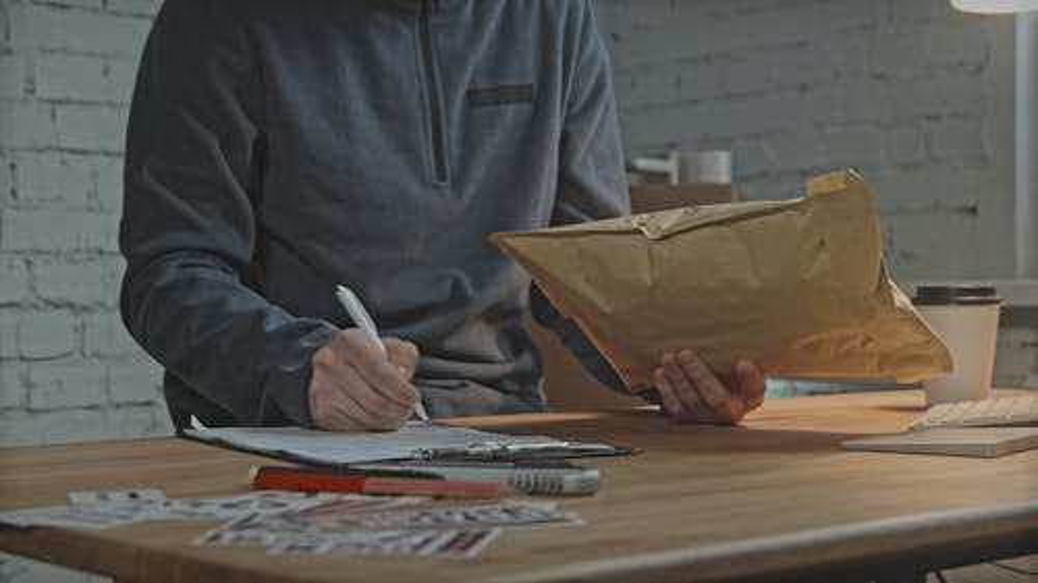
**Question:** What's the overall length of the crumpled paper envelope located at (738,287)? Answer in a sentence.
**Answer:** The object referred to as the crumpled paper envelope located at (738,287) is roughly 0.36 m long.

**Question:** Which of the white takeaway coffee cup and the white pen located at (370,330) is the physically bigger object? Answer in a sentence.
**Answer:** Looking at the white takeaway coffee cup and the white pen located at (370,330), the one that is larger in reality is the white pen.

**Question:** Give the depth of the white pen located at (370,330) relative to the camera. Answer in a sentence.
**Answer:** The white pen located at (370,330) is at a depth of 2.03 m.

